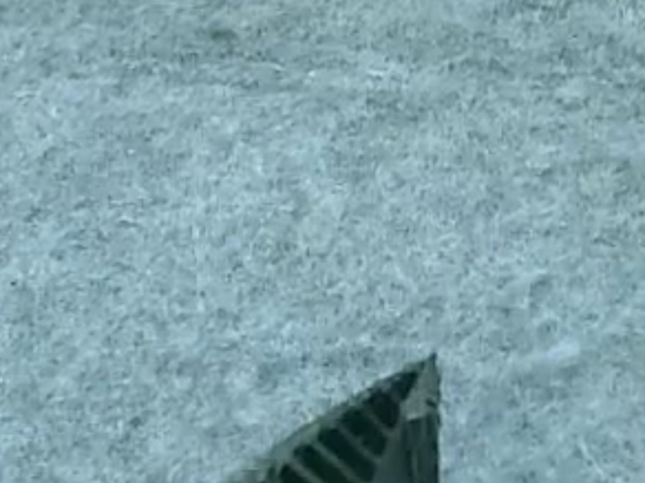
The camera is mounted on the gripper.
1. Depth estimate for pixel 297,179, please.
about 203 mm
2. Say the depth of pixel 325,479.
about 103 mm
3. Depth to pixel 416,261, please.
about 186 mm
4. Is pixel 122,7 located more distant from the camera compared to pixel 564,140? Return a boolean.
true
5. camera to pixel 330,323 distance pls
about 187 mm
